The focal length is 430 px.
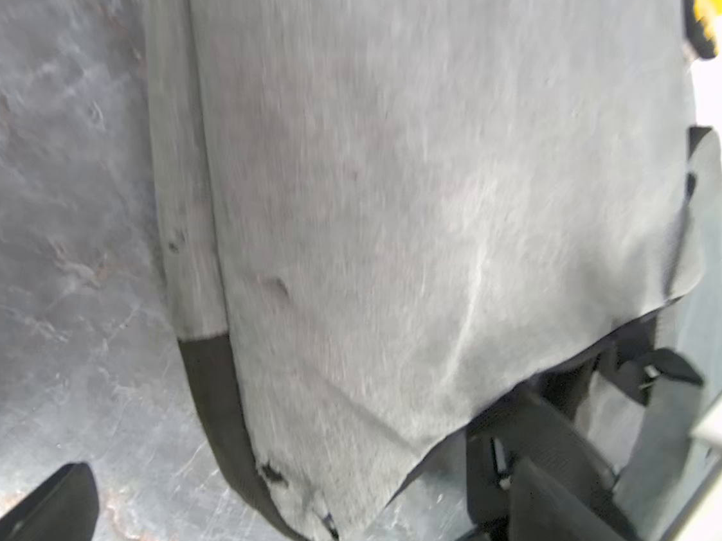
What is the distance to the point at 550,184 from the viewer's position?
0.204m

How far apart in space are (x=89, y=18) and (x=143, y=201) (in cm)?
5.3

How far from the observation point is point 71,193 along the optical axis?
0.388 ft

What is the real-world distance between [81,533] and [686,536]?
0.214 metres

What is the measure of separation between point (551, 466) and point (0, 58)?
0.253m

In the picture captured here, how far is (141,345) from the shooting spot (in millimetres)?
138

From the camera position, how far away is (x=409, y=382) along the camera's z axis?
171 mm

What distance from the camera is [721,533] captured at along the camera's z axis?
0.190 meters

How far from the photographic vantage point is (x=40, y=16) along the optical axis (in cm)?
10.7

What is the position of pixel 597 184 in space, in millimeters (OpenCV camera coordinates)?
(115, -41, 235)

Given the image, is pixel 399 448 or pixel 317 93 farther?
pixel 399 448

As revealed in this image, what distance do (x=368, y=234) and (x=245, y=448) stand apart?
3.10 inches

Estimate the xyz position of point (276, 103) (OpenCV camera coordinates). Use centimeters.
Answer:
(-2.6, -4.7, 12.6)

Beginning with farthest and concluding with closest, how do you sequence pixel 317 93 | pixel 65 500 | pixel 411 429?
pixel 411 429, pixel 317 93, pixel 65 500

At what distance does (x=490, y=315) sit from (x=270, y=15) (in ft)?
0.466

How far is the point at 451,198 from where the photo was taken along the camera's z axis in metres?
0.160

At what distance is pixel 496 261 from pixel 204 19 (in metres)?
0.138

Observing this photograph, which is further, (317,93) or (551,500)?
(317,93)

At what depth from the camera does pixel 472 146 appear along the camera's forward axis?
0.534ft

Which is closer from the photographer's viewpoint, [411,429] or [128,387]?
[128,387]

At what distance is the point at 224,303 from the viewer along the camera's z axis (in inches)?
5.29

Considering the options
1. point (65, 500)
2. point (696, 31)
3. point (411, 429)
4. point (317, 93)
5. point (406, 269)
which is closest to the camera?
point (65, 500)

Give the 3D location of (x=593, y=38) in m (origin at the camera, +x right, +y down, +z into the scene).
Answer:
(0.105, -0.101, 0.213)
